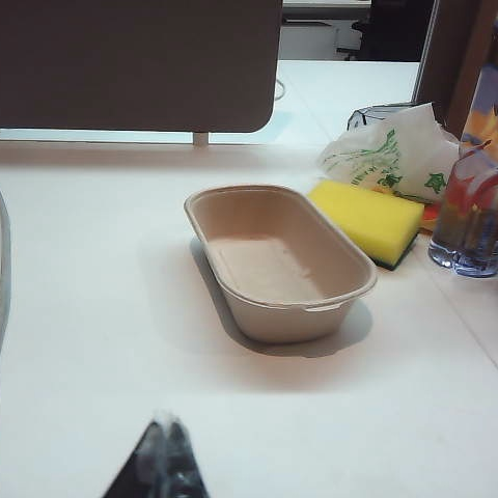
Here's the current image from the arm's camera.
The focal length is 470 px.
The axial distance from the jaws to the yellow sponge is 30.9 centimetres.
Seen from the wrist camera, the yellow sponge is offset from the fingertips by 15.7 centimetres to the right.
